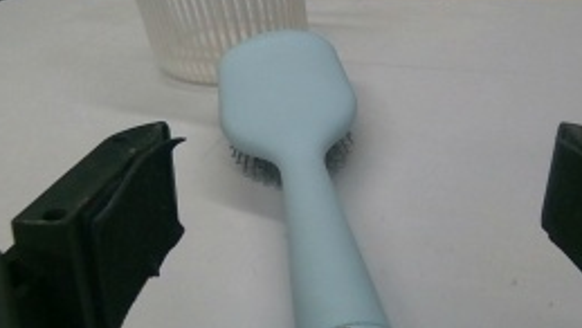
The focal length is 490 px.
Tell me how far into the scene point (302, 237) sits, measured from the camera. Answer: About 17.4 cm.
Tell me how far into the scene point (117, 288) sits, measured from the camera. Answer: About 7.8 cm.
Tell me how far into the scene point (459, 108) sits, measured from the camera. Answer: About 28.9 cm.
Tell me how far into the scene point (529, 104) sits, measured from the camera. Answer: About 28.0 cm.
Tell me how far into the scene point (266, 149) sits, measured from the camera. Answer: About 22.6 cm.
Tell me how far into the scene point (459, 129) sits, measured from the camera. Answer: About 27.1 cm.
Give the depth of point (210, 230) relative to the camera. Answer: About 23.6 cm.
